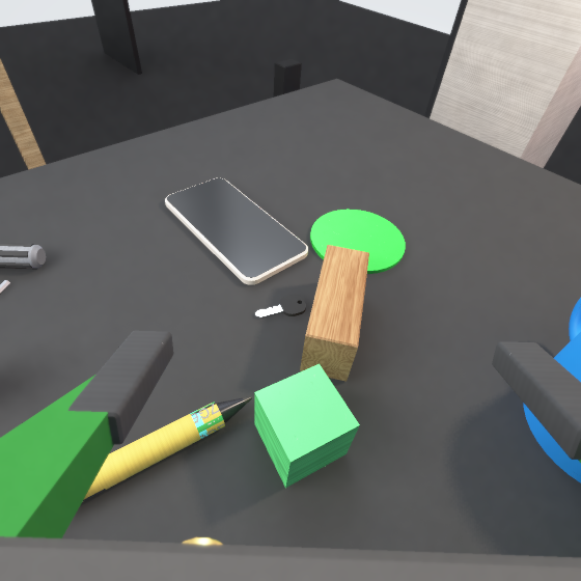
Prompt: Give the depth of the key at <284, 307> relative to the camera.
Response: 31.2 cm

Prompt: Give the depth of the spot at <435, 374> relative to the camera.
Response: 28.3 cm

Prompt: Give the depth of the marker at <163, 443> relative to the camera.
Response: 22.2 cm

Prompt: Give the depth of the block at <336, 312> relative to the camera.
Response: 25.9 cm

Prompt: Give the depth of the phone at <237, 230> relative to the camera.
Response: 36.5 cm

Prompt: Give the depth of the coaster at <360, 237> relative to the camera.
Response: 37.8 cm

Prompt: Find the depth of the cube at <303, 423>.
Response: 20.8 cm

